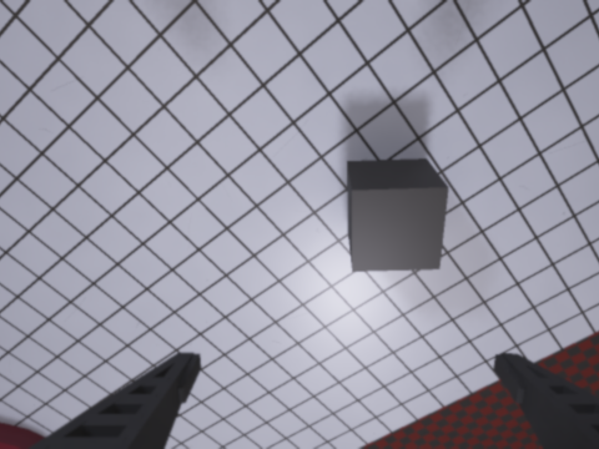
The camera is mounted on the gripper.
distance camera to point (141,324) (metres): 0.238
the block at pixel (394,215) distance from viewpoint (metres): 0.157
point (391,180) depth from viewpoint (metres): 0.161
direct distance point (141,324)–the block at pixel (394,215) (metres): 0.164
